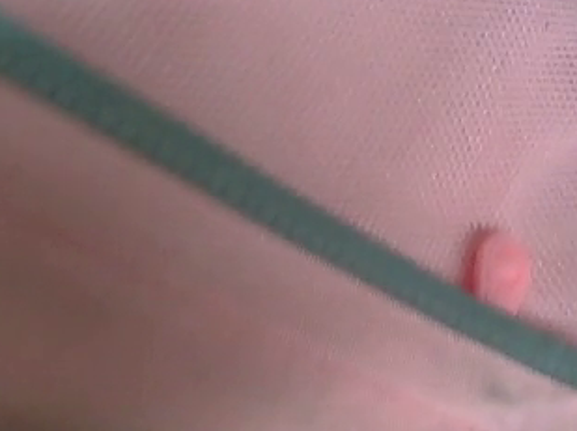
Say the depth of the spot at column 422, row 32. 6.6 in.
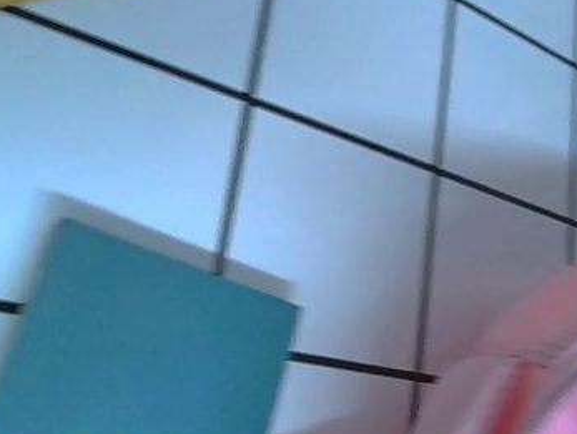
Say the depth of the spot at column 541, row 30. 14.8 in.
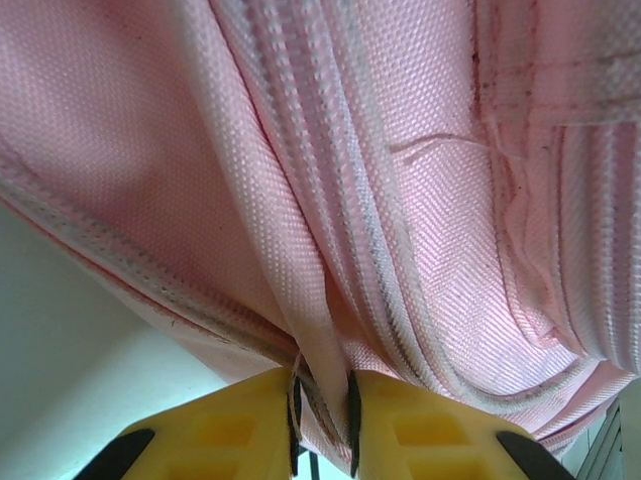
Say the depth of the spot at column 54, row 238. 3.3 in.
